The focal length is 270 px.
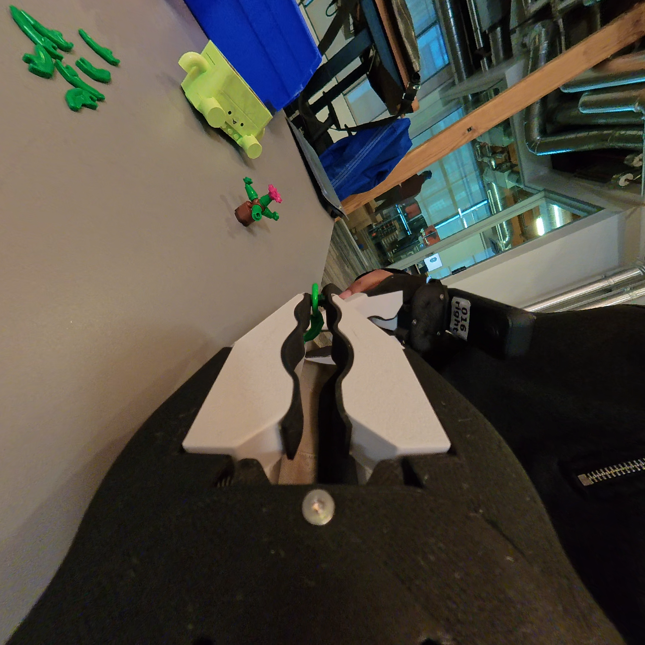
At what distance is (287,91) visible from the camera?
0.346 meters

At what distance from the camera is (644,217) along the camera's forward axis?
2185 mm

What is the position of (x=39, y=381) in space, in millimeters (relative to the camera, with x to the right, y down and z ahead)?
(-86, 18, 82)

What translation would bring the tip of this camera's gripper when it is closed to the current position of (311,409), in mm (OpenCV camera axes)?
(-9, 82, 57)

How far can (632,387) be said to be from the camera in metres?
0.200

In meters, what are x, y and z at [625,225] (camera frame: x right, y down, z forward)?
(2.677, -0.859, 2.389)

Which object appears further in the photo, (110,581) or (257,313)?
(257,313)

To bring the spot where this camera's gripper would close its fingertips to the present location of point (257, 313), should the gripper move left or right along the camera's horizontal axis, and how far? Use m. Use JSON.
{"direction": "left", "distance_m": 0.047}

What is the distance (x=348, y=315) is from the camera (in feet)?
0.374

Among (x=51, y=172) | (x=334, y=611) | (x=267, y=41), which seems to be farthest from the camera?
(x=267, y=41)

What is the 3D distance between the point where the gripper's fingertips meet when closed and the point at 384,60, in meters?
1.695

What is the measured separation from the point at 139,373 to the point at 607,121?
3882mm

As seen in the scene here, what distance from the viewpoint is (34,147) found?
0.106 m

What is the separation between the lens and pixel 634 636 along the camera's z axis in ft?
0.434

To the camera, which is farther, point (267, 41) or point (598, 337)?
point (267, 41)

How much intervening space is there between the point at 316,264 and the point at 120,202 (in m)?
0.232

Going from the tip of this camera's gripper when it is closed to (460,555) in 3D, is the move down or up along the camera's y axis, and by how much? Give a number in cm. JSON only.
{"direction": "down", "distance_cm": 5.3}

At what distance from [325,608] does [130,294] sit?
0.126m

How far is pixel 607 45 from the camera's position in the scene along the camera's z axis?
76.18 inches

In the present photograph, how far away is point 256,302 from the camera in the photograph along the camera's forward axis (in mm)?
197

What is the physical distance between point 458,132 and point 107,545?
3.064 m

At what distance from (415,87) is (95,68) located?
1597mm

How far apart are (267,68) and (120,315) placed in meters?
0.382

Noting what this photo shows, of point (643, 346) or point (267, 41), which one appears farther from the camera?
point (267, 41)

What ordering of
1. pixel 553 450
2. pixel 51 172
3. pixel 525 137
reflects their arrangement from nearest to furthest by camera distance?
pixel 51 172 → pixel 553 450 → pixel 525 137

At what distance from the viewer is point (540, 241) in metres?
2.658

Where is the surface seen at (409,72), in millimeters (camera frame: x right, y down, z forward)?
(407, -1178, 1275)
